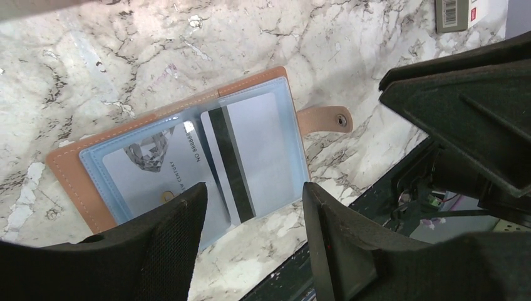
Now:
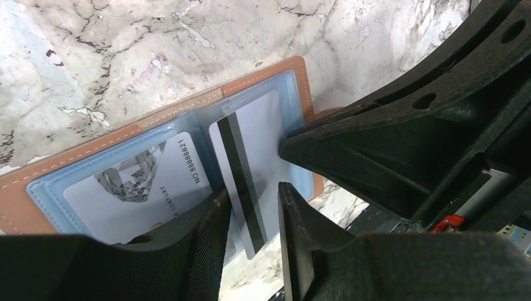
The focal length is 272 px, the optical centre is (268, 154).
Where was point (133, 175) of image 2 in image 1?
[150, 151]
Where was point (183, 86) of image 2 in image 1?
[188, 88]
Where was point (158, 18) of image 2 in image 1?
[170, 39]
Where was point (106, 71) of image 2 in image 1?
[134, 76]
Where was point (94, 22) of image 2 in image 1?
[127, 43]
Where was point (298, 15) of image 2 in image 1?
[276, 35]
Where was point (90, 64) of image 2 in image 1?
[123, 71]
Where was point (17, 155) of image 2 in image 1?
[73, 133]
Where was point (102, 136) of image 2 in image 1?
[129, 122]
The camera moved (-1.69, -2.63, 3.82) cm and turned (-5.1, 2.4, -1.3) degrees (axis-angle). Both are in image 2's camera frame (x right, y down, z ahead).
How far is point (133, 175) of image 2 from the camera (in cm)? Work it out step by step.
Match in image 1: (150, 151)
Lens distortion: small
Corrected for the turn = (150, 151) rotated by (5.1, -2.4, 1.3) degrees = (136, 124)
Parallax in y = 124 - 175 = -51 px
Pixels from centre = 124 - 154 = -30 px
Depth = (focal length * move down - pixels from centre * move ahead) / parallax = (272 * (-2.63) - (-30) * 3.82) / (-51) = (-715.36 - (-114.6)) / (-51) = -600.76 / (-51) = 11.8 cm
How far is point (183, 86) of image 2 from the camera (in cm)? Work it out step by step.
Match in image 1: (188, 88)
Lens distortion: small
Corrected for the turn = (188, 88) rotated by (5.1, -2.4, 1.3) degrees = (175, 59)
Parallax in y = 59 - 86 = -27 px
Pixels from centre = 59 - 154 = -95 px
Depth = (focal length * move down - pixels from centre * move ahead) / parallax = (272 * (-2.63) - (-95) * 3.82) / (-27) = (-715.36 - (-362.9)) / (-27) = -352.46 / (-27) = 13.1 cm
